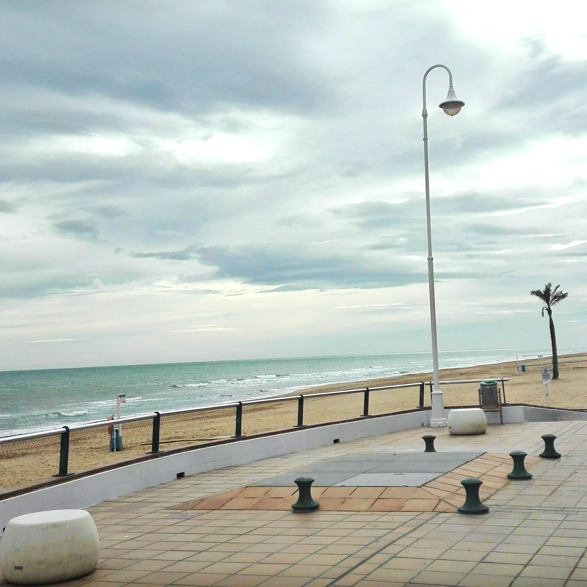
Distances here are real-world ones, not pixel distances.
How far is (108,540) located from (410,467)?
173 inches

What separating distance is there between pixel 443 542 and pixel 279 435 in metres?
7.15

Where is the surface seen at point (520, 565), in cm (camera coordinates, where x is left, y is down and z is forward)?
(-176, 210, 608)

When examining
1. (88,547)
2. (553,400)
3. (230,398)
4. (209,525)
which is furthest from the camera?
(230,398)

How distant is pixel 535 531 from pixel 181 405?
5391 cm

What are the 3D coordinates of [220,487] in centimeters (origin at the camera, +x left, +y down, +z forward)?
(96, 256, 1057)

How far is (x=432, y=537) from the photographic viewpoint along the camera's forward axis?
713 cm

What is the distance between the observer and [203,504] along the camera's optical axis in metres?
9.35

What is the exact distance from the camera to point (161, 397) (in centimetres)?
6907

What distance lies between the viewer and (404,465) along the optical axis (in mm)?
10845

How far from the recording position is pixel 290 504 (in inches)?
353

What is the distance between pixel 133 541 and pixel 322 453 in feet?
20.4

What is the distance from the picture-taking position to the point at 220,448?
41.4 feet

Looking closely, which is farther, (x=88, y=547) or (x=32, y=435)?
(x=32, y=435)

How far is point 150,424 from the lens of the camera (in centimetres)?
4199

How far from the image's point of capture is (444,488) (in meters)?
9.10

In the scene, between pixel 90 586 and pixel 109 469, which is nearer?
pixel 90 586

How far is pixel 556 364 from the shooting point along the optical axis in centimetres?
5774

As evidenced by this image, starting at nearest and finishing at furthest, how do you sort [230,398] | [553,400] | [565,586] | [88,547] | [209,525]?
[565,586] → [88,547] → [209,525] → [553,400] → [230,398]

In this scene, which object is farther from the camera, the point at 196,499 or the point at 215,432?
the point at 215,432

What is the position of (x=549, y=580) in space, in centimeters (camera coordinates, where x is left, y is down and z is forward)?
(-184, 207, 565)

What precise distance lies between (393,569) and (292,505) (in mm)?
2801

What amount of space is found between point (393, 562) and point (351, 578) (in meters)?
0.51
